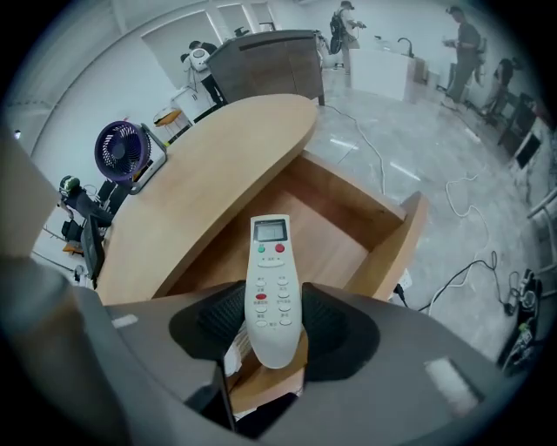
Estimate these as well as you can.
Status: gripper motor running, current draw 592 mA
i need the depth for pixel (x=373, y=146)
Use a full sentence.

The scene depth at pixel (x=373, y=146) is 66.8 cm.

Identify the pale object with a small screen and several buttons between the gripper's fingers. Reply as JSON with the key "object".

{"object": "remote control"}

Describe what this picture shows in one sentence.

A gripper holds a pale handheld controller with a small screen above an open wooden drawer, in a bright room with several people in the background.

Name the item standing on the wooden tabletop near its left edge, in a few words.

a purple fan

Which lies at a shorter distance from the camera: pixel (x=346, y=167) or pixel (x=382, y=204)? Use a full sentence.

Of pixel (x=346, y=167) and pixel (x=382, y=204), the shallower in depth is pixel (x=382, y=204).

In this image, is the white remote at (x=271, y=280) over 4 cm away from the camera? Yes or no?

Yes

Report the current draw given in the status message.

592 mA

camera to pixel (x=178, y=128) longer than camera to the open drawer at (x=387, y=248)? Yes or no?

Yes

